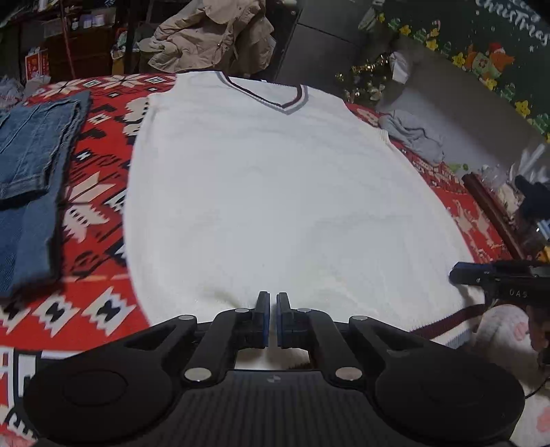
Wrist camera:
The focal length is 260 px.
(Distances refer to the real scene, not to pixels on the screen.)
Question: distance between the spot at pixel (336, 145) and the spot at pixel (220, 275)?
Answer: ~27.6 centimeters

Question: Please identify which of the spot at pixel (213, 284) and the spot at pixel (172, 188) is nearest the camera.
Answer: the spot at pixel (213, 284)

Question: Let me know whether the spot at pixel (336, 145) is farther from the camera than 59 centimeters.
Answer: no

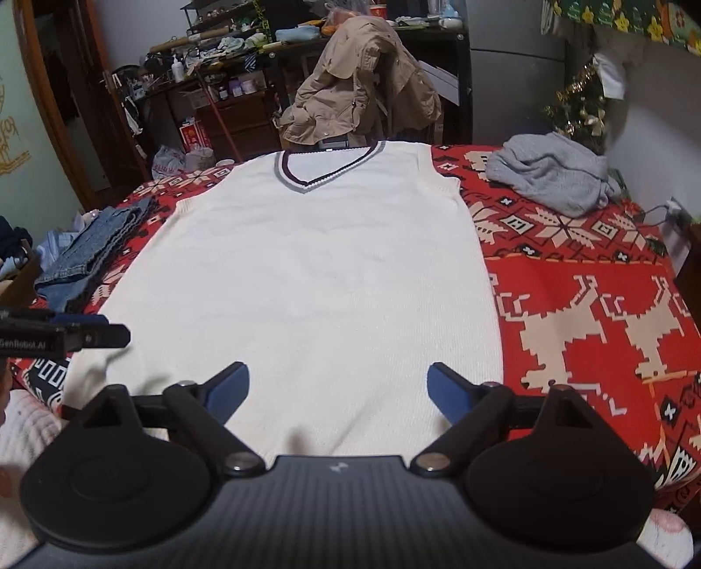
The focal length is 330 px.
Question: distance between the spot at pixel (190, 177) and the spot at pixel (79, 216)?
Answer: ~139.1 centimeters

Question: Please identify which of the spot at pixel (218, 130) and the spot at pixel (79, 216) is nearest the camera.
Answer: the spot at pixel (79, 216)

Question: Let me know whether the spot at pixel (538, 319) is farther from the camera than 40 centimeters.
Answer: no

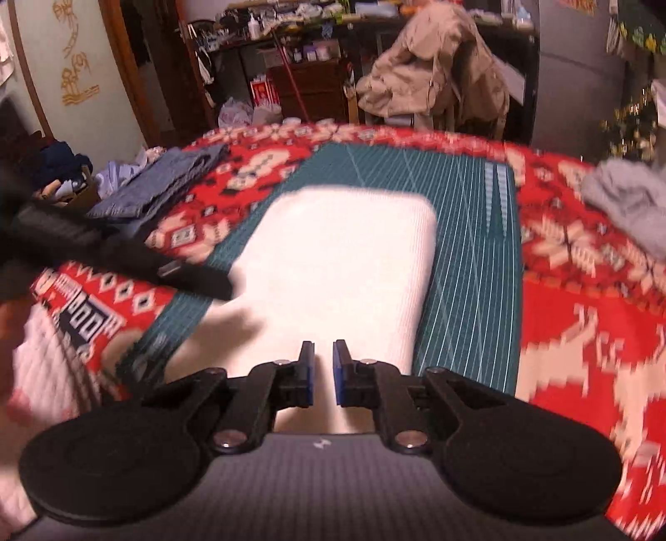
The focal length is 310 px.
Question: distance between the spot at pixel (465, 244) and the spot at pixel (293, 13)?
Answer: ~201.3 centimeters

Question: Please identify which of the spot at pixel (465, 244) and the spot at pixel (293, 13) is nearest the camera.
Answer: the spot at pixel (465, 244)

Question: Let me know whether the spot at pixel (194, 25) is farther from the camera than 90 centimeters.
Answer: yes

